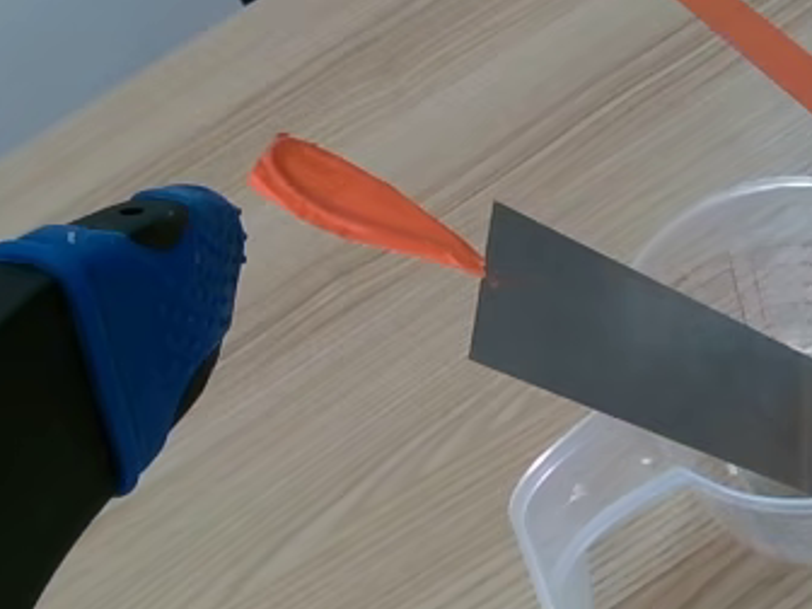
**Suppose someone exchanges the positions of the orange tag at 361,199 and the grey metal strip; where would the orange tag at 361,199 sit relative to the grey metal strip in the photo, right or left?**
Right

**With pixel x growing to the right, is the x of the orange tag at 361,199 minus the x of the grey metal strip negative or positive?**
Negative

**Turn the image a quarter turn anticlockwise: which of the grey metal strip or the orange tag at 361,199 is then nearer the right-hand edge?**
The grey metal strip

